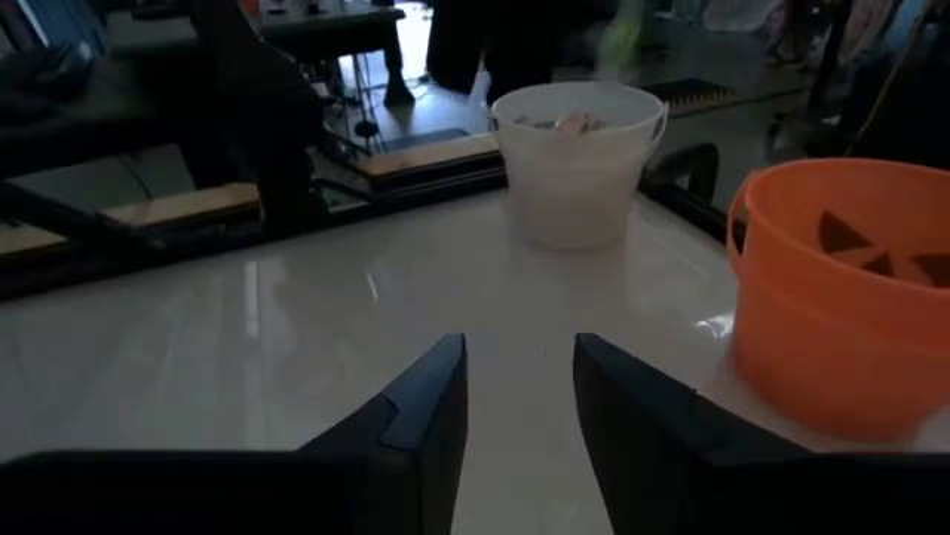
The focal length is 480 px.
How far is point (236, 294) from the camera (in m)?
0.414
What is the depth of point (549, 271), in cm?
42.1
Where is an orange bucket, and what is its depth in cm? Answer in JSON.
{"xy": [882, 220], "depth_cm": 30.5}
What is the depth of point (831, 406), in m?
0.262
